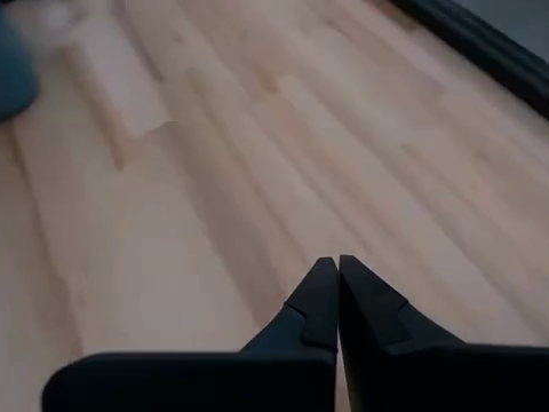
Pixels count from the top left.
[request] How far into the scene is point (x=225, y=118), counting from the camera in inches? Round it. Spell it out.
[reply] thirteen inches
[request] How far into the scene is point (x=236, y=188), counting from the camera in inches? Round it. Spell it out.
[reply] twelve inches
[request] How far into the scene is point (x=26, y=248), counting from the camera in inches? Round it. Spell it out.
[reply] twelve inches
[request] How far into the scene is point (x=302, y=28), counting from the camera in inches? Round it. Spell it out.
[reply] fifteen inches
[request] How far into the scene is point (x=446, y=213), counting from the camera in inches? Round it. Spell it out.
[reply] ten inches
